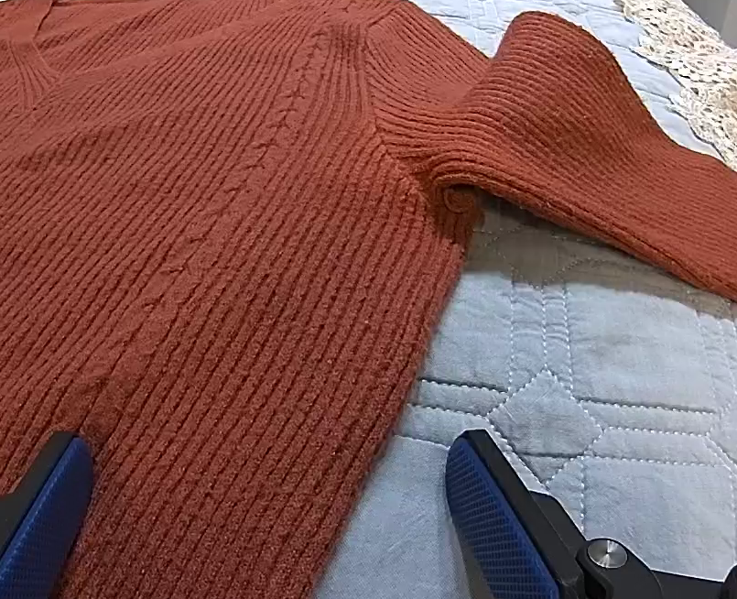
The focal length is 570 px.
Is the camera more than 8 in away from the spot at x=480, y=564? Nope
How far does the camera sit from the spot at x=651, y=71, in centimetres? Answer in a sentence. The estimated depth of the spot at x=651, y=71 from the camera is 26.1 cm.
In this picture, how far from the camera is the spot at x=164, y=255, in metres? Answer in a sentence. The camera sees the spot at x=164, y=255 at a depth of 0.142 m.
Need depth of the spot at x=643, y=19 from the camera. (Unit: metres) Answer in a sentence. The spot at x=643, y=19 is at a depth of 0.318 m.
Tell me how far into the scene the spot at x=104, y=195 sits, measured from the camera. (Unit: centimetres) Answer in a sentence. The camera is separated from the spot at x=104, y=195 by 16.0 cm.
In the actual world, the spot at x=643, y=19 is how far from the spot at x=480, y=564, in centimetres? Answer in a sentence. The 3D distance between the spot at x=643, y=19 and the spot at x=480, y=564 comes to 36.6 cm.
